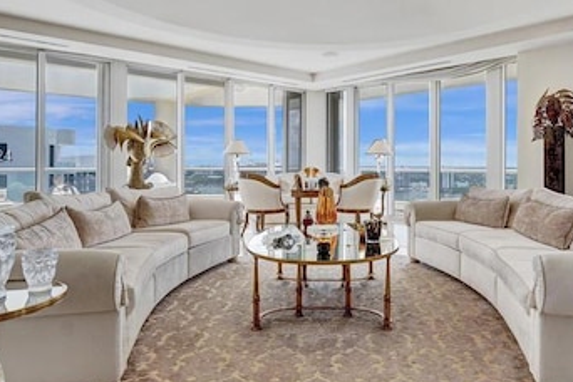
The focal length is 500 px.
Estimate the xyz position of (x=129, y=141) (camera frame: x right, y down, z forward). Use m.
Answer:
(-1.64, -0.54, 5.43)

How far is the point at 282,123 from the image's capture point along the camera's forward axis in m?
10.0

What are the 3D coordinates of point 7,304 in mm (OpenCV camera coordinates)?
(-1025, 411, 1992)

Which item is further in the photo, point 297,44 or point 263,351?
point 297,44

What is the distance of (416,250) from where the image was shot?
5.23 meters

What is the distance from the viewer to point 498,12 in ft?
16.6

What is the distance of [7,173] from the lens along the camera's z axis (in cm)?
696

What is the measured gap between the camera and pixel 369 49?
6948 millimetres

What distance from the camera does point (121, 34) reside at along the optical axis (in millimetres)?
6763

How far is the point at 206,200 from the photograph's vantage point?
5524 millimetres

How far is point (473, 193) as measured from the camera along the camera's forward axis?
505 centimetres

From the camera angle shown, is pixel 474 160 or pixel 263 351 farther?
pixel 474 160

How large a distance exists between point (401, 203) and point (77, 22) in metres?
6.07

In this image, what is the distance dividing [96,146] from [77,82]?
96cm

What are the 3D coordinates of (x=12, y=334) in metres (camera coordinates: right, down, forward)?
(-1.28, 0.67, 2.55)

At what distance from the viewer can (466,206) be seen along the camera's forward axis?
4993 millimetres

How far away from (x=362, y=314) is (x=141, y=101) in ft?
19.1

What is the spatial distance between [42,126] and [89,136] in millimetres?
672

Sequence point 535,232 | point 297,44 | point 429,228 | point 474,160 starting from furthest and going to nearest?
point 474,160, point 297,44, point 429,228, point 535,232

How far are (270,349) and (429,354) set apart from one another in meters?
0.97

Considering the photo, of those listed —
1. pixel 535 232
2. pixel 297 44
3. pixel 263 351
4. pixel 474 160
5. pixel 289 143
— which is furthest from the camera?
pixel 289 143

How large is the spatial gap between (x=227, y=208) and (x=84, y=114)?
134 inches

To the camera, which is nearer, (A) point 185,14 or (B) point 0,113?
(A) point 185,14
